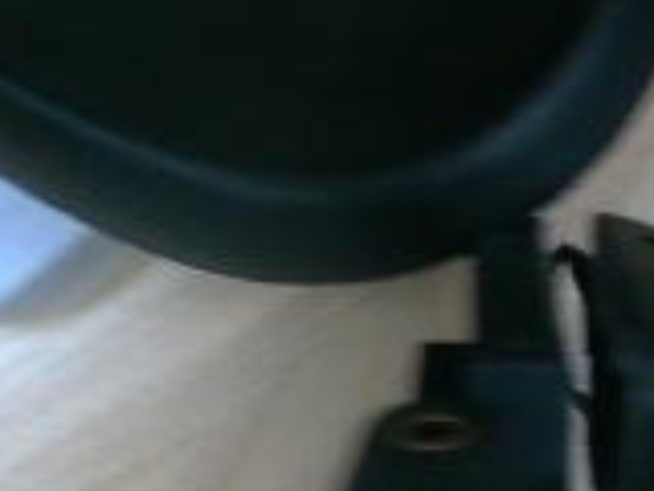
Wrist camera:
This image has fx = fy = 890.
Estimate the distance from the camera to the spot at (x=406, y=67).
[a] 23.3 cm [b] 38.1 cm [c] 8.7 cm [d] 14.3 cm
c
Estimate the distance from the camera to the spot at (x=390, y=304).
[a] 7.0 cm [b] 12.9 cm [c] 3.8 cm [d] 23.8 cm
b
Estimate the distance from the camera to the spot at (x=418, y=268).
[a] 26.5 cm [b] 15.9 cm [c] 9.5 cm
c
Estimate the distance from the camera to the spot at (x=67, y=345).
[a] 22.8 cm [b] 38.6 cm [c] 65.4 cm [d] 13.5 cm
d
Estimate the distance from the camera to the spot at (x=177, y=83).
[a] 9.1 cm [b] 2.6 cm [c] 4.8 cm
a
